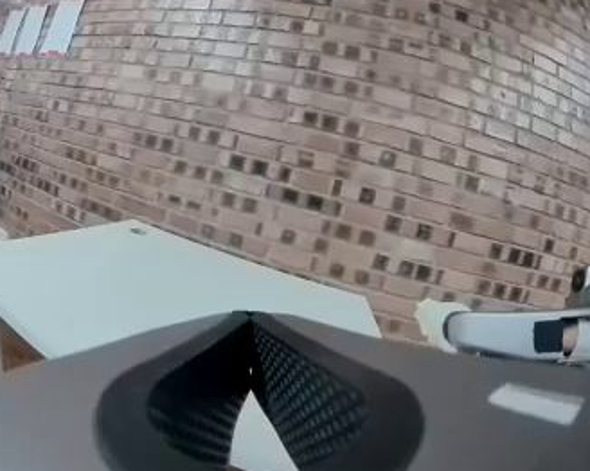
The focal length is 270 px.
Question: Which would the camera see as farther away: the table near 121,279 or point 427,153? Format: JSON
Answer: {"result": "point 427,153"}

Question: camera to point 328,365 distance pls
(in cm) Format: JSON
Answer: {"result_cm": 7.8}

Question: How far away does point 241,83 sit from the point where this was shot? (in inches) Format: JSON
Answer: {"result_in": 29.8}

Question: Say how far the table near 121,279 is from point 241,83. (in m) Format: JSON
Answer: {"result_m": 0.671}

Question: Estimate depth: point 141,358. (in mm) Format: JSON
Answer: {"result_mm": 72}

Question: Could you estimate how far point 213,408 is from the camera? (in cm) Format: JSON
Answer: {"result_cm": 8.8}

